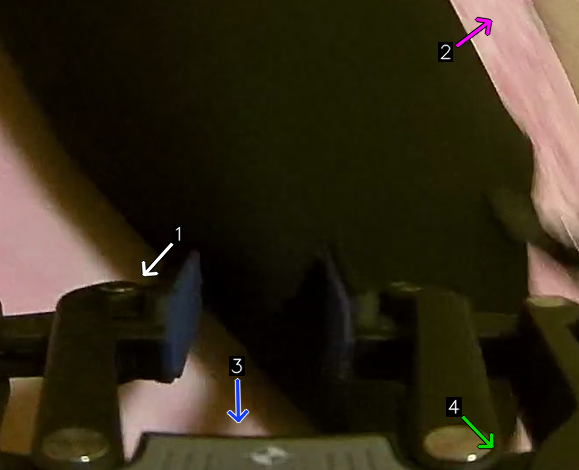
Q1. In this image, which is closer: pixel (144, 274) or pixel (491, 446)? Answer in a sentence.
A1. Between pixel (144, 274) and pixel (491, 446), the one closer to the camera is pixel (491, 446).

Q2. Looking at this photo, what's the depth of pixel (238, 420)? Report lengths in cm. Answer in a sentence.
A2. In camera coordinates, pixel (238, 420) has a depth of 18.6 cm.

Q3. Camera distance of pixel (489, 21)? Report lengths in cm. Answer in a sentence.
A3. The estimated depth of pixel (489, 21) from the camera is 59.0 cm.

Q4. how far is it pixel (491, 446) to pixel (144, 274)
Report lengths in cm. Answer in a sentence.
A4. The 3D distance between pixel (491, 446) and pixel (144, 274) comes to 13.3 cm.

